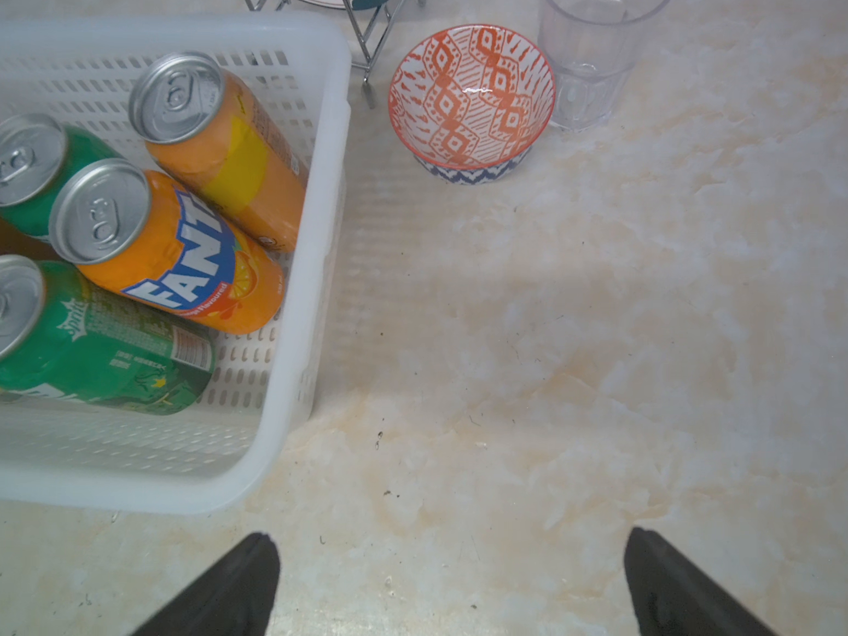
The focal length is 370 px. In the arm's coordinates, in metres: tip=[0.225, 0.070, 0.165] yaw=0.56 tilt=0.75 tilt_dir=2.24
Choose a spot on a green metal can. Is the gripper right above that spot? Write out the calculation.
Green metal can: pixel (42, 336)
Spot straight below the gripper: (478, 475)
Gap right in the image ≈ -0.193 m
Gap up in the image ≈ 0.062 m
Image right, in the arm's axes = (cos(yaw), sin(yaw)) = (cos(0.56), sin(0.56)) = (0.847, 0.531)
Image up, in the arm's axes = (-sin(yaw), cos(yaw)) = (-0.531, 0.847)
Move = gap right × image right + gap up × image up = -0.193 × (0.847, 0.531) + 0.062 × (-0.531, 0.847) = (-0.196, -0.050) m
Target = tip + move = (0.225, 0.070) + (-0.196, -0.050) = (0.029, 0.020) m
Length of the move = √((-0.196)² + (-0.050)²) = 0.202 m
Lined up (within 0.02 m)? 0.202 ≥ 0.02, so no
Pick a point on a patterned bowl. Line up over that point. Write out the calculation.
Patterned bowl: pixel (472, 85)
Spot straight below the gripper: (478, 475)
Gap right in the image ≈ -0.001 m
Gap up in the image ≈ 0.275 m
Image right, in the arm's axes = (cos(yaw), sin(yaw)) = (cos(0.56), sin(0.56)) = (0.847, 0.531)
Image up, in the arm's axes = (-sin(yaw), cos(yaw)) = (-0.531, 0.847)
Move = gap right × image right + gap up × image up = -0.001 × (0.847, 0.531) + 0.275 × (-0.531, 0.847) = (-0.147, 0.232) m
Target = tip + move = (0.225, 0.070) + (-0.147, 0.232) = (0.078, 0.302) m
Length of the move = √((-0.147)² + 0.232²) = 0.275 m
Lined up before the move (within 0.02 m)? 0.275 ≥ 0.02, so no
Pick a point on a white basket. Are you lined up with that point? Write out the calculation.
White basket: pixel (28, 450)
Spot straight below the gripper: (478, 475)
Gap right in the image ≈ -0.219 m
Gap up in the image ≈ 0.014 m
Image right, in the arm's axes = (cos(yaw), sin(yaw)) = (cos(0.56), sin(0.56)) = (0.847, 0.531)
Image up, in the arm's axes = (-sin(yaw), cos(yaw)) = (-0.531, 0.847)
Move = gap right × image right + gap up × image up = -0.219 × (0.847, 0.531) + 0.014 × (-0.531, 0.847) = (-0.193, -0.104) m
Target = tip + move = (0.225, 0.070) + (-0.193, -0.104) = (0.032, -0.034) m
Length of the move = √((-0.193)² + (-0.104)²) = 0.219 m
Lined up (within 0.02 m)? 0.219 ≥ 0.02, so no
